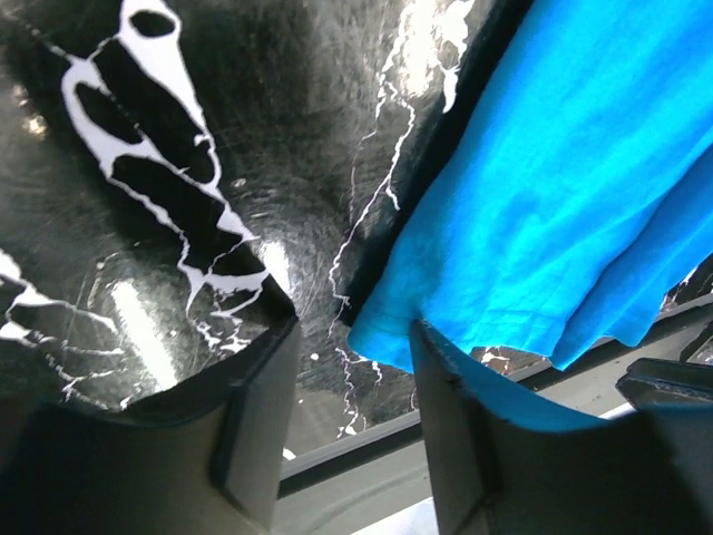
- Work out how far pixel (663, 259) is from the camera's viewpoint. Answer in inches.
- 7.3 inches.
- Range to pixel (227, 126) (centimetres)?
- 9.7 centimetres.
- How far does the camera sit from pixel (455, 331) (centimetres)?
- 17.4 centimetres.
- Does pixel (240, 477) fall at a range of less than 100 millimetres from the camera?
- Yes.
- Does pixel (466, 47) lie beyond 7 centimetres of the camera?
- Yes.
